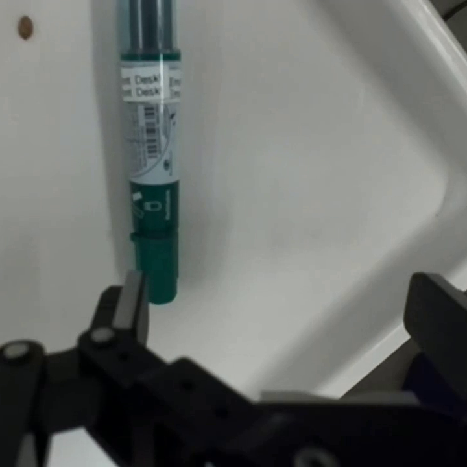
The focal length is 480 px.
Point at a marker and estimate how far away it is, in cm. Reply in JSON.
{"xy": [153, 150], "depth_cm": 17.9}
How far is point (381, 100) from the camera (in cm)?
20.3
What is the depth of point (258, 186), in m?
0.209
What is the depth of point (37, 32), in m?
0.179
